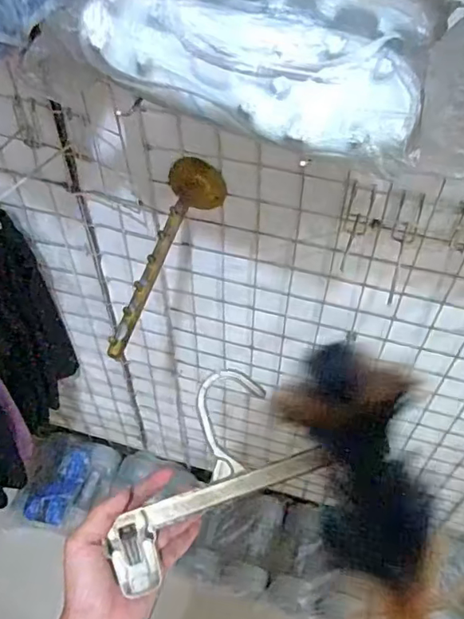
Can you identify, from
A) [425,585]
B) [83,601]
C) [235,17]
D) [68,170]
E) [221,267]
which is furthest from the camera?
[425,585]

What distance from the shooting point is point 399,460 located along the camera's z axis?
3.223 ft

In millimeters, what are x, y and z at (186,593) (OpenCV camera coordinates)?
(-105, 648, 1210)

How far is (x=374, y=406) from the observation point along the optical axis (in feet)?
2.925

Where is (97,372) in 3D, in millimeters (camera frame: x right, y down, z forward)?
(-283, 132, 1103)

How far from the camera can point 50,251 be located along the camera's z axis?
845mm

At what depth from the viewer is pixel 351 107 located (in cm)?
32.8

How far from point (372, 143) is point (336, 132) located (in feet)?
0.081

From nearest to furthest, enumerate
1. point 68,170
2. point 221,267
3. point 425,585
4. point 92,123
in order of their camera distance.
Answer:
point 92,123
point 68,170
point 221,267
point 425,585

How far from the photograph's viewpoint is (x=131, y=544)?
41.3 cm

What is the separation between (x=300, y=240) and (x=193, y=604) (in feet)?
3.096

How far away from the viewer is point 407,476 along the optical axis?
102.1cm

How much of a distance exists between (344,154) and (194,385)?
759 millimetres

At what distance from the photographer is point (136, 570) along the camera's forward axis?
0.407m

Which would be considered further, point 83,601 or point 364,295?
point 364,295

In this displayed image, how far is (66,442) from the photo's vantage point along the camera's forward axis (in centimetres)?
139.4

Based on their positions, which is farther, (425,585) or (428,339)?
(425,585)

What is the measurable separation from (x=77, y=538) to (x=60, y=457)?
1020 millimetres

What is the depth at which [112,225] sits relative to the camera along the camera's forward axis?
2.461 ft

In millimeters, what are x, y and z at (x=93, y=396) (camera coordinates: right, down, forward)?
(-316, 197, 1195)

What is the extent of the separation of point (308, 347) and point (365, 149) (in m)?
0.536

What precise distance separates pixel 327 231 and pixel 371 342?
0.218 metres

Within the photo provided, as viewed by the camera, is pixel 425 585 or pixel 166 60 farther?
pixel 425 585
